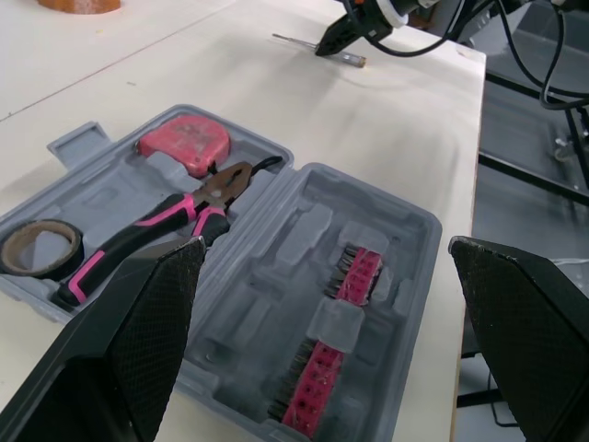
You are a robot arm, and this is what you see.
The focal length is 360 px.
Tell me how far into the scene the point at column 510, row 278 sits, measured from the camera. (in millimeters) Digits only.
76
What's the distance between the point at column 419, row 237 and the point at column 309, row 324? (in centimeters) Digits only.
11.4
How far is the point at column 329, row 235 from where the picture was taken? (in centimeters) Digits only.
26.1
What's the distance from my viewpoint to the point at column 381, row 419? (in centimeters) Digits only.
18.5
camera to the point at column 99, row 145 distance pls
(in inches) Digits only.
10.2
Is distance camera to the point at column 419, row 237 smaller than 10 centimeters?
No.
